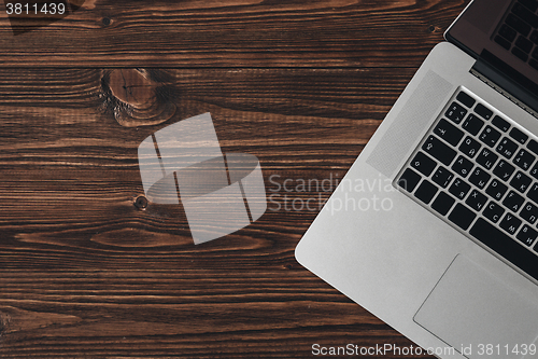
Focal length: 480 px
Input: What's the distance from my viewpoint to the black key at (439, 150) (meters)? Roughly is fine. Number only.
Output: 0.42
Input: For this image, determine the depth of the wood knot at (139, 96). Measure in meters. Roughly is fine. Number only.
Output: 0.46
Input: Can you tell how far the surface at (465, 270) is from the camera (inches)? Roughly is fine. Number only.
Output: 16
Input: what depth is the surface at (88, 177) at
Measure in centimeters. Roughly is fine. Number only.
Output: 46
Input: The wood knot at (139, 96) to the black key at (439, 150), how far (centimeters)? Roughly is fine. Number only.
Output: 28
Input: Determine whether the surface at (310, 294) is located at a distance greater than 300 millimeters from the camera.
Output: Yes.
